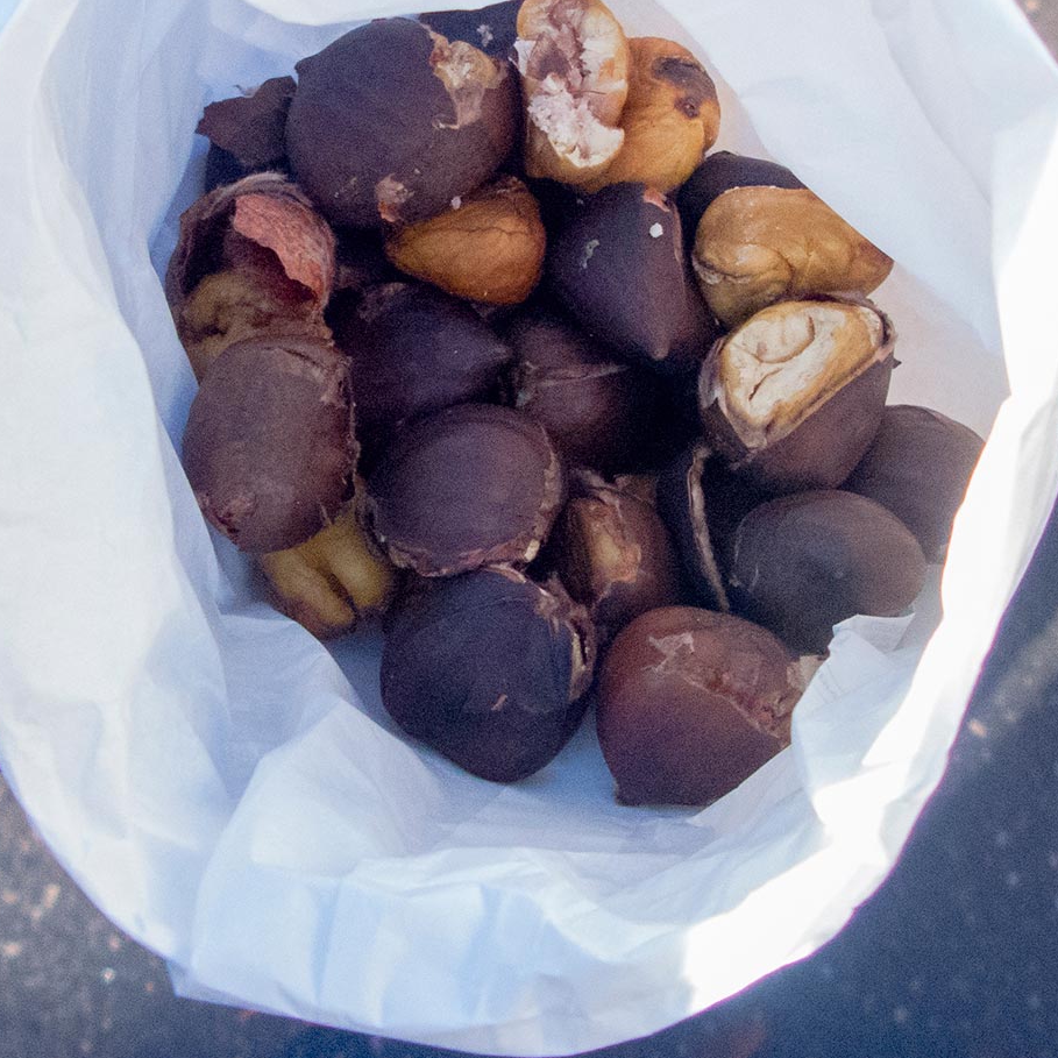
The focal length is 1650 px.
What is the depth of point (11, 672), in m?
0.201
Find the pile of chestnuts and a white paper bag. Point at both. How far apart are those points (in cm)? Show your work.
Pile of chestnuts: pixel (548, 391), depth ≈ 24.9 cm
White paper bag: pixel (99, 382), depth ≈ 21.4 cm
Gap across the image ≈ 6.1 cm
Depth gap = 24.9 - 21.4 = 3.5 cm
Total distance = √(gap across the image² + depth gap²) = √(6.1² + 3.5²) = 7.0 cm
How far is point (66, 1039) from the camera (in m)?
0.307
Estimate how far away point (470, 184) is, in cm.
24.0
